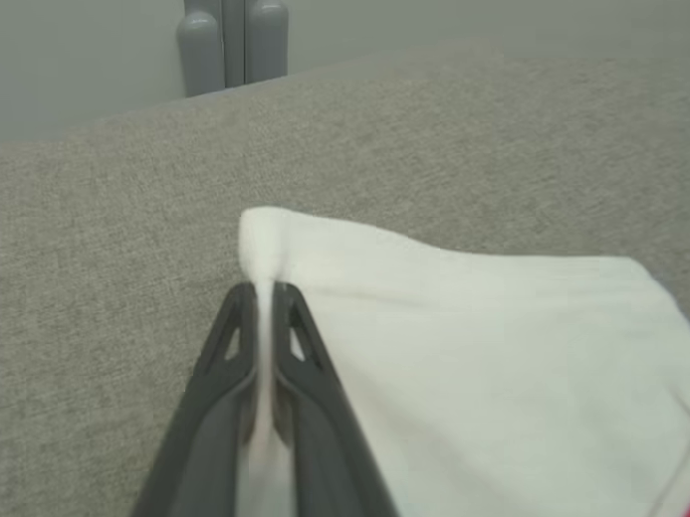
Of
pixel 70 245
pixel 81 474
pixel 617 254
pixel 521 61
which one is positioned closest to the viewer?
pixel 81 474

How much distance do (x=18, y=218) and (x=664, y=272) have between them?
0.620 ft

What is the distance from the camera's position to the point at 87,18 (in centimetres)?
36.8

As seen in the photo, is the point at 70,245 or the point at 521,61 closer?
the point at 70,245

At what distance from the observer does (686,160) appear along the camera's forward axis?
0.613 ft

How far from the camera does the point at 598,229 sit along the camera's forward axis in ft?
0.521

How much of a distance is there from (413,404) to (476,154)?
9.4cm

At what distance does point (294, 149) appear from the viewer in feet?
0.551

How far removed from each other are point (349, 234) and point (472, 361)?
4.5 cm

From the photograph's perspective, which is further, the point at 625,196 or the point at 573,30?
the point at 573,30

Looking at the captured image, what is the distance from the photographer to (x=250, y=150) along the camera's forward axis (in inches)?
6.53

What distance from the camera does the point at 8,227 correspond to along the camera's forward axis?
131mm

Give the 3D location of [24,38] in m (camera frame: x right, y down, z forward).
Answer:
(-0.255, -0.180, 0.352)

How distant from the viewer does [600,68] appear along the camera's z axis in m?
0.225

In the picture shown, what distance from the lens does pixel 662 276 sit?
15.1cm

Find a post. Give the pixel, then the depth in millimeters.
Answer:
[229,9], 427 millimeters

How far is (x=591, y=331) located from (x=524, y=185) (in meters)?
0.052

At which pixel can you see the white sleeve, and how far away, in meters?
[508,397], 0.122 meters

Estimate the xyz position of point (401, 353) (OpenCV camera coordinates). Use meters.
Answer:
(0.013, 0.023, 0.123)
